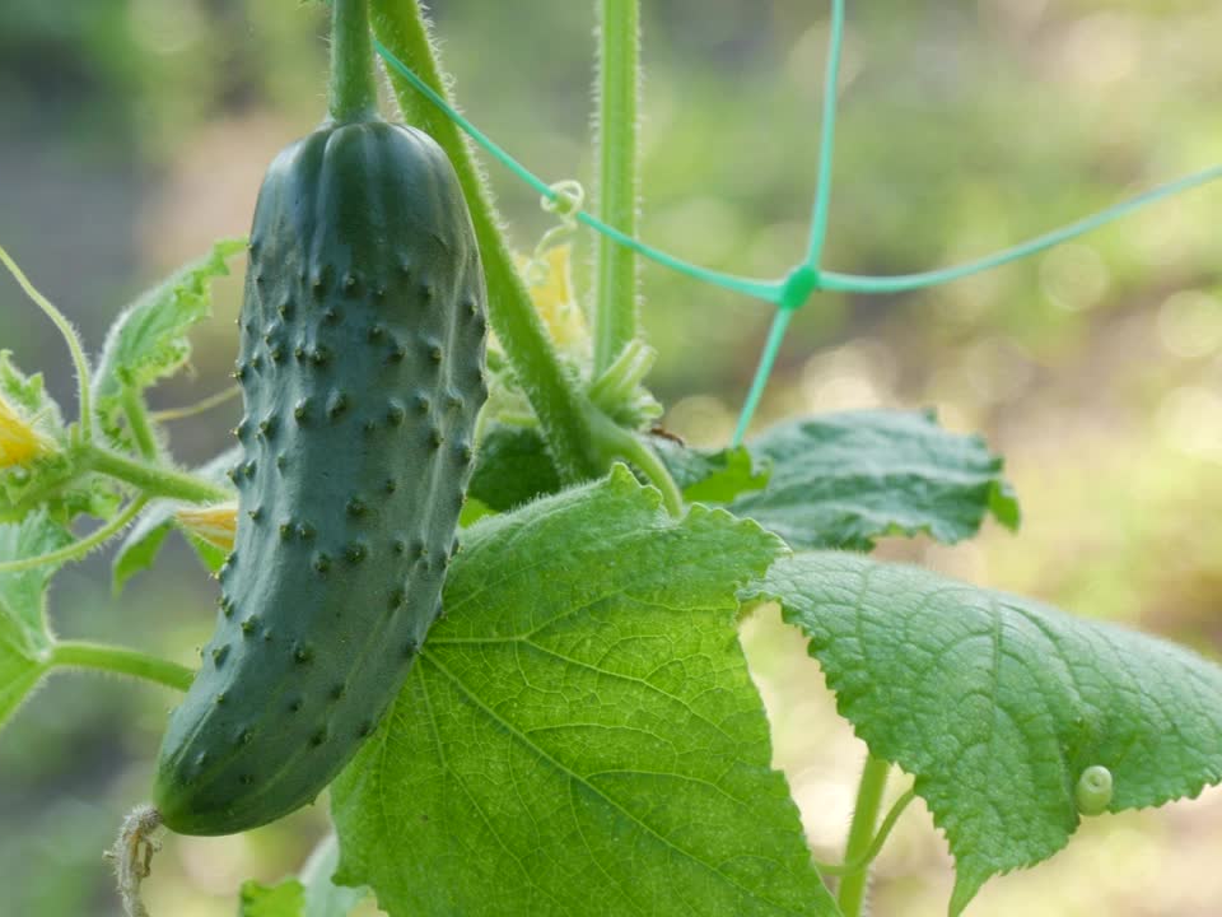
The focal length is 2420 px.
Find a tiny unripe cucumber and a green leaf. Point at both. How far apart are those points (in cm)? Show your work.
Tiny unripe cucumber: pixel (336, 470), depth ≈ 33.1 cm
Green leaf: pixel (582, 729), depth ≈ 34.9 cm
Offset across the image ≈ 5.1 cm
Depth offset = 34.9 − 33.1 = 1.8 cm
Distance = √(offset across the image² + depth offset²) = √(5.1² + 1.8²) = 5.4 cm
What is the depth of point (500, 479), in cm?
41.5
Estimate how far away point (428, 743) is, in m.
0.36
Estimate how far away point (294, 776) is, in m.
0.33
